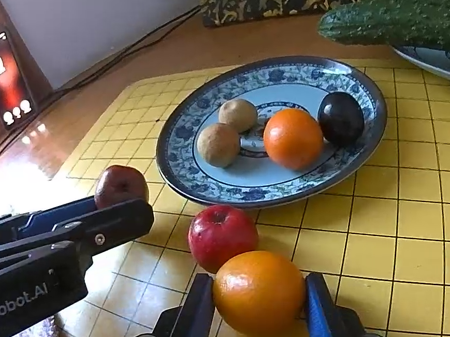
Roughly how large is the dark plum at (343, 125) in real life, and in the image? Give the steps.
Physical size ≈ 3.0 cm
Endpoints: (330, 92), (352, 145)
Apparent size = sqrt((352 - 330)^2 + (145 - 92)^2) = 57 px
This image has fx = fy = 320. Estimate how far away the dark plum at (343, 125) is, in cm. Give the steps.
Distance from the camera = focal length * physical size / apparent size = 320 * 3.0 / 57 = 16.8 cm
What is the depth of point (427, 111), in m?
0.185
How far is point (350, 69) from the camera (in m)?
0.205
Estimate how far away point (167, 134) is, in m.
0.210
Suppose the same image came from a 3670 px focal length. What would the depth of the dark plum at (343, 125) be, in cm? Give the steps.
Distance from the camera = focal length * physical size / apparent size = 3670 * 3.0 / 57 = 193.2 cm
